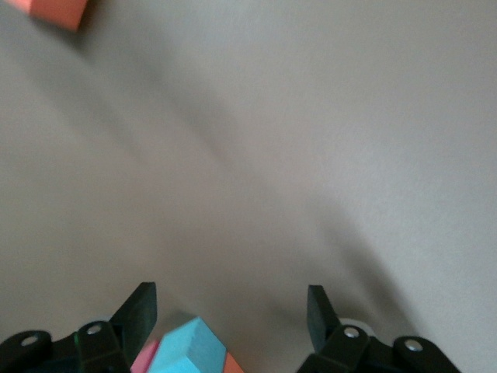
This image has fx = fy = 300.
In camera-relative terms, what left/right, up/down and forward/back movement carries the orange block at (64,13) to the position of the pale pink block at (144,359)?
3.4 cm to the right, 36.8 cm down and 10.3 cm forward
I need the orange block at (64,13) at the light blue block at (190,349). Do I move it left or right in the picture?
Right
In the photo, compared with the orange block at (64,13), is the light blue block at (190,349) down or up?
Down
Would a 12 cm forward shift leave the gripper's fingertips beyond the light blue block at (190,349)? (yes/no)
No
